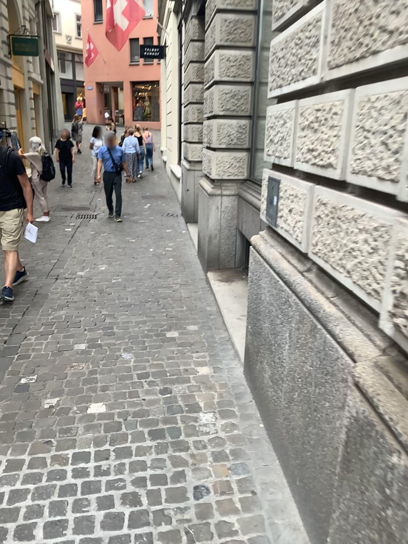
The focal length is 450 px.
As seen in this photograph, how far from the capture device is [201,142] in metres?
4.85

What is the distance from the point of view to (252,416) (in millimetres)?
2396

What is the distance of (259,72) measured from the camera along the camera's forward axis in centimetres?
439

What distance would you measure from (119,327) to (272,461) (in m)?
1.82

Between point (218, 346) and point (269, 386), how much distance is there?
41.6 inches

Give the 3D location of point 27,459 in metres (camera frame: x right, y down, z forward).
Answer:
(-0.81, 0.89, 2.08)

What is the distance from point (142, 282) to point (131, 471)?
2713mm

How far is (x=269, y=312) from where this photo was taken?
7.27ft

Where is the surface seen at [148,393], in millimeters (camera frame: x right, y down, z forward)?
(-319, 745, 2652)

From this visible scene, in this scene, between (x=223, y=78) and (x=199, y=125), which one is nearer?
(x=223, y=78)

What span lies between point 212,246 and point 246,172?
87 centimetres

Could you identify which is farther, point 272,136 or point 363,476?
point 272,136

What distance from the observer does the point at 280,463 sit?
2.04 m

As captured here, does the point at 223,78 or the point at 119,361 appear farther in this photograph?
the point at 223,78

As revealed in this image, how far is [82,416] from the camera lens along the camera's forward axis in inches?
95.2

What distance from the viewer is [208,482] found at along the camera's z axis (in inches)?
76.9

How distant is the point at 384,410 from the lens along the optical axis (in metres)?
1.01

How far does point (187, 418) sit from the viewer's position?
2.40 meters

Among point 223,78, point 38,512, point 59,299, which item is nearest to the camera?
point 38,512

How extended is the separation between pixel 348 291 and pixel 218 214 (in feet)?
11.0

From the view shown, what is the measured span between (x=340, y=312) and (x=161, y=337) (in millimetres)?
2082

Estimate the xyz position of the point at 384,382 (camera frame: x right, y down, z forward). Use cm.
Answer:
(43, 27, 106)

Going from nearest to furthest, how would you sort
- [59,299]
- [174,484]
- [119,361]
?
[174,484]
[119,361]
[59,299]
